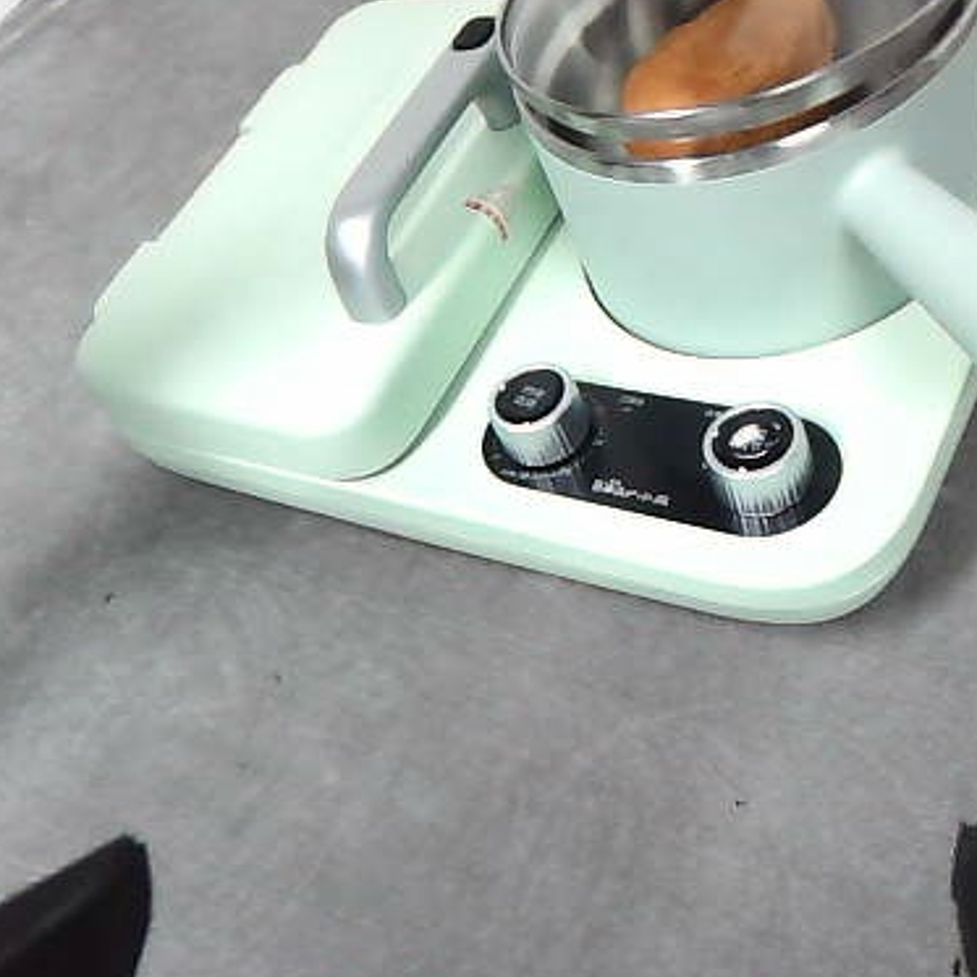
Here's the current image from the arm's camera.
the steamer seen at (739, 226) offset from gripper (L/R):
right: 59 millimeters
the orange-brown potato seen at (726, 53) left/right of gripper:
right
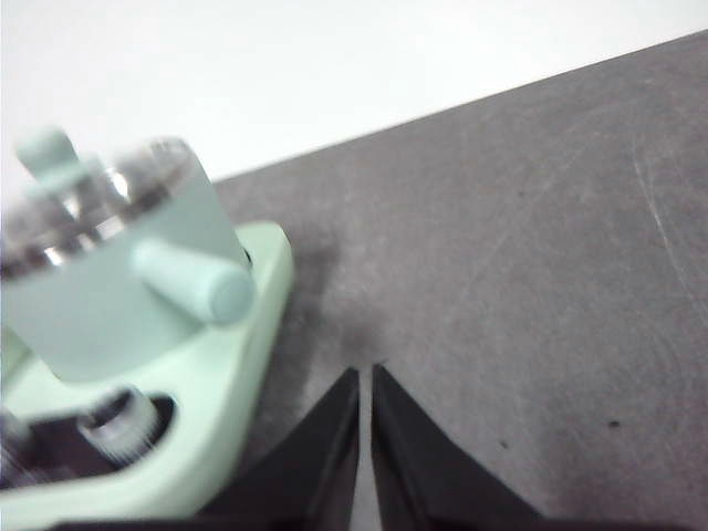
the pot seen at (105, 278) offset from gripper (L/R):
left: 143 millimeters
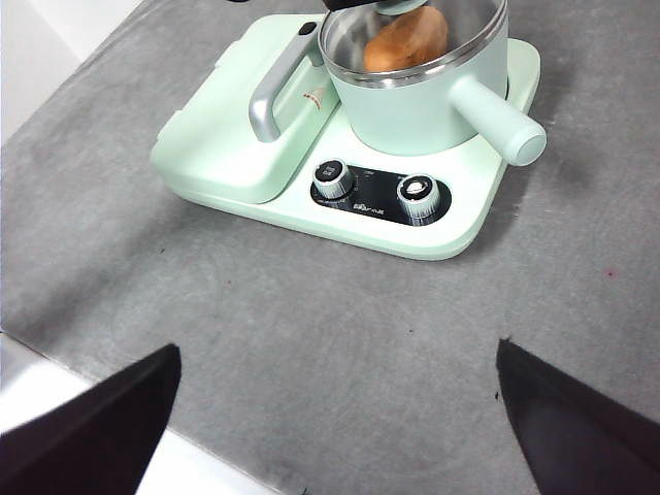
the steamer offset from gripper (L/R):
right: 58 millimeters
